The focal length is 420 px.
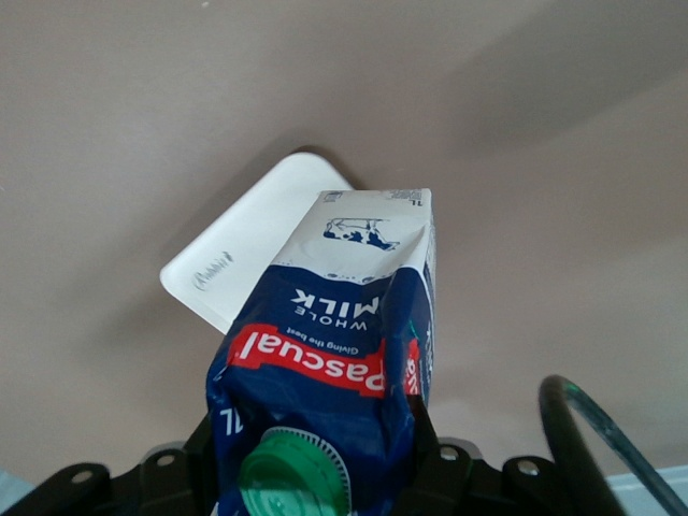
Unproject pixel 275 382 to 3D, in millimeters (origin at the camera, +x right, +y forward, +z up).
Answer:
(-20, 119, -35)

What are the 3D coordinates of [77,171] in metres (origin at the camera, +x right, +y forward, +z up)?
(-0.316, 0.485, 0.104)

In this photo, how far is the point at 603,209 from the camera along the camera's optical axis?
0.424m

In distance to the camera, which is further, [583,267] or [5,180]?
[5,180]

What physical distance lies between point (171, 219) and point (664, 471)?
866 millimetres

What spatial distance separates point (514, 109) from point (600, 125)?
0.260ft

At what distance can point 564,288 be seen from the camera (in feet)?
1.614

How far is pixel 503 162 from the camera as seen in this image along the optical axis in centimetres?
41.0

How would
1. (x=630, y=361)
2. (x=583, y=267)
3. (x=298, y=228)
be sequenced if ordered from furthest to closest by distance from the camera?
(x=630, y=361) > (x=583, y=267) > (x=298, y=228)

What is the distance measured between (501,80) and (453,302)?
0.888 ft

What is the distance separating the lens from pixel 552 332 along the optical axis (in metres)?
0.537

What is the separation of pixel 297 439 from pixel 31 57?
0.492 m

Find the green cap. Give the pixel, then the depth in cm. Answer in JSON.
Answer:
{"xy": [292, 472], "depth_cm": 10.8}

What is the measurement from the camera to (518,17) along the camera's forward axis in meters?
0.334

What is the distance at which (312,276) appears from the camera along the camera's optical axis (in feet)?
0.547

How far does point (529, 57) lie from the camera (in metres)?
0.350

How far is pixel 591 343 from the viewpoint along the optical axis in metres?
0.539

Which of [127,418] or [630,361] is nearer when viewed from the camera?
[630,361]
